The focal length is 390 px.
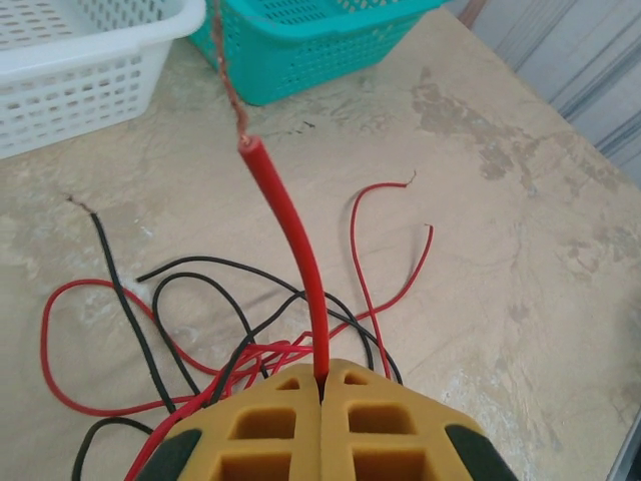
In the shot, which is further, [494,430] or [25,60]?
[494,430]

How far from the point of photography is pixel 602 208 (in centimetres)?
45.6

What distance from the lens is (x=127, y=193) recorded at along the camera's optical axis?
0.927ft

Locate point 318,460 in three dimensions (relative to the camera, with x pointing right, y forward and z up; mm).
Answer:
(0, 56, -32)

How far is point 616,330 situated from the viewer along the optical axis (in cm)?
36.6

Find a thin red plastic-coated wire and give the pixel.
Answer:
(292, 235)

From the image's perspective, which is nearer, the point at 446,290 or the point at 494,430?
the point at 494,430

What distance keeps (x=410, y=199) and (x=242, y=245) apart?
0.545ft

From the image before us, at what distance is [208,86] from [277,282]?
0.200 meters

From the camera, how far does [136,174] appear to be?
0.960 ft

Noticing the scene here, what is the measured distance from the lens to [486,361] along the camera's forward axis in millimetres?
306

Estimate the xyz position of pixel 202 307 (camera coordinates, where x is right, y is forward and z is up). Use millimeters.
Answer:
(-76, 259, -46)

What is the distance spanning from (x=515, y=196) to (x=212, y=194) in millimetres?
315

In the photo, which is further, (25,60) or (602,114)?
(602,114)

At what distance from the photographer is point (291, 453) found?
5.8cm

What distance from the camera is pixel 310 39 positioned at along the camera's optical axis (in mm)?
272

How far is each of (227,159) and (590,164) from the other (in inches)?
18.07

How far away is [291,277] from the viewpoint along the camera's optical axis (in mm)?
291
